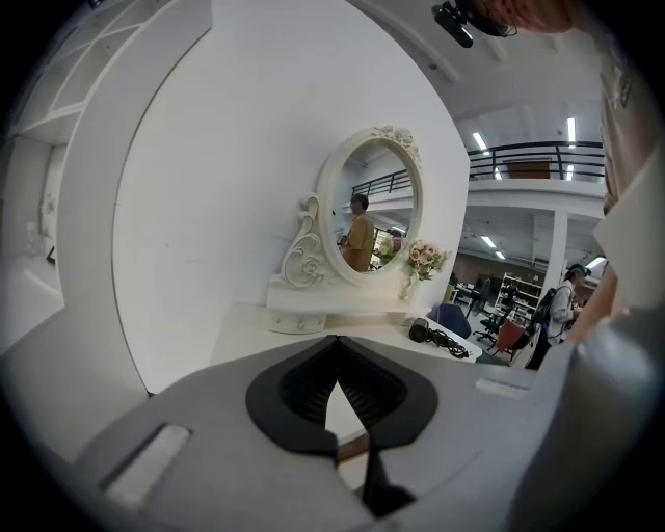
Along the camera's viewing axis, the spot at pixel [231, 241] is 0.444 m out.
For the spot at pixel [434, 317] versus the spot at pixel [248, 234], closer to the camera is the spot at pixel [248, 234].
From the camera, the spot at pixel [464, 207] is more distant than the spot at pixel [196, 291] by 0.543 m.
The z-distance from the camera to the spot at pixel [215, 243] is 0.426 m.
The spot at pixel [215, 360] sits 0.260 m from the camera.
